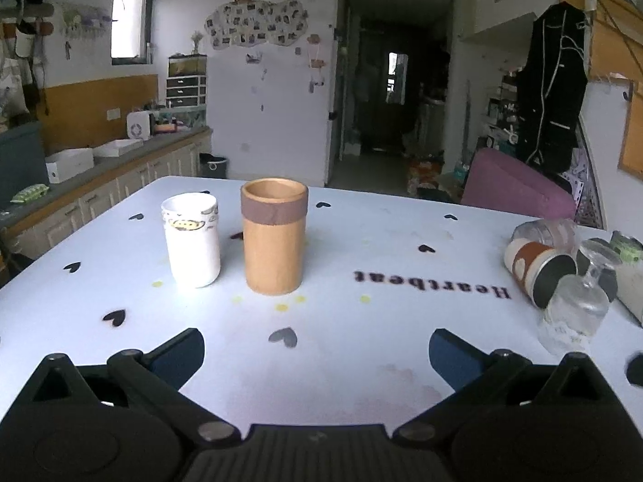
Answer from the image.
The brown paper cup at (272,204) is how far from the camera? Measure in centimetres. 33.2 centimetres
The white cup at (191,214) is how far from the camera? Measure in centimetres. 33.8 centimetres
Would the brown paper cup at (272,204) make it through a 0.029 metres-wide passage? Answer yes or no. no
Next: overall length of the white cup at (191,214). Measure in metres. 0.111 metres
